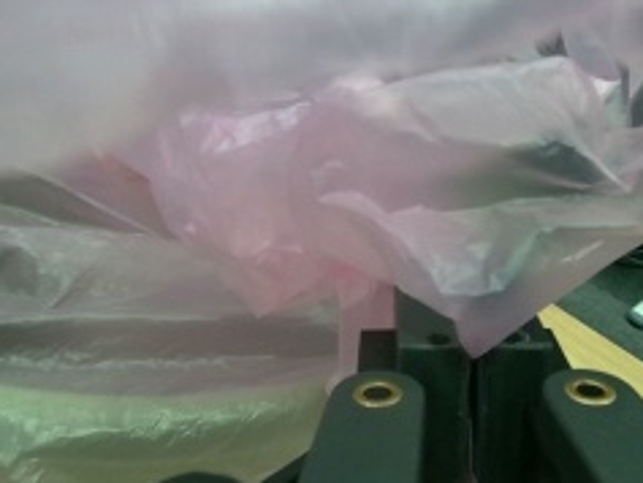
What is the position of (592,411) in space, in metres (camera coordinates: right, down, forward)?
(0.031, 0.020, 0.064)

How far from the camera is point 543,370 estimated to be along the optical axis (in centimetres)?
7.6

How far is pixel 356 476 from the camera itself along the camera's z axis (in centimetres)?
5.8

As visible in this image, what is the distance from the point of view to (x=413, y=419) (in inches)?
2.56

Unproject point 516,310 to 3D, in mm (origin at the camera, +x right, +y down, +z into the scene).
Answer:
(30, 11, 87)

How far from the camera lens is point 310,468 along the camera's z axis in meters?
0.059

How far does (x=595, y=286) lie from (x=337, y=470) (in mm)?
1821

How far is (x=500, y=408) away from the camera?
0.254ft

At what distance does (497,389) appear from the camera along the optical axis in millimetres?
77

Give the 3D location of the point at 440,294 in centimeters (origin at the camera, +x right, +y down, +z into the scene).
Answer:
(1.9, 0.8, 8.9)

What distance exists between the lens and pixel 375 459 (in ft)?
0.195

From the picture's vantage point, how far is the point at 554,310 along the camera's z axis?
48.7 cm

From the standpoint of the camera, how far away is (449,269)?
92 millimetres

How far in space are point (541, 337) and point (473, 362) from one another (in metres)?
0.010
